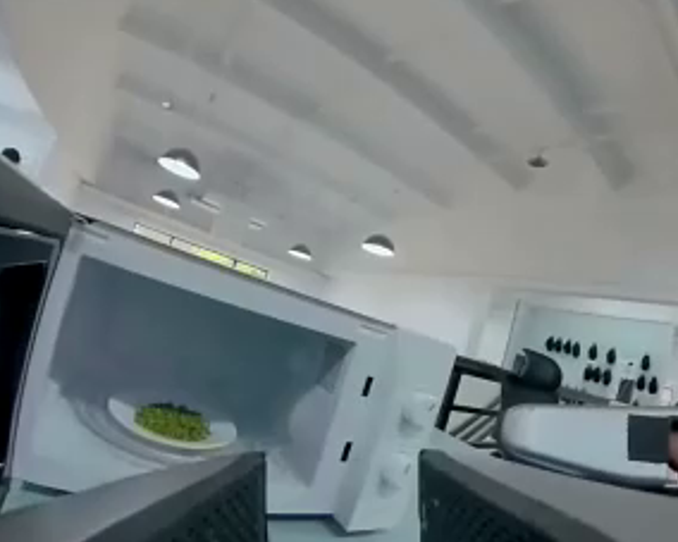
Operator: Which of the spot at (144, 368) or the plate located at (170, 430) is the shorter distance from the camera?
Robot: Between the spot at (144, 368) and the plate located at (170, 430), the one closer to the camera is the plate located at (170, 430).
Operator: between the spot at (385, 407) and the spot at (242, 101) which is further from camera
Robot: Seen from the camera, of the spot at (385, 407) and the spot at (242, 101) the further one is the spot at (242, 101).
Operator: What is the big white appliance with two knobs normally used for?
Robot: Heating food
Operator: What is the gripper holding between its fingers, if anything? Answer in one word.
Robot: Nothing
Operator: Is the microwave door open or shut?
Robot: The microwave door is open.
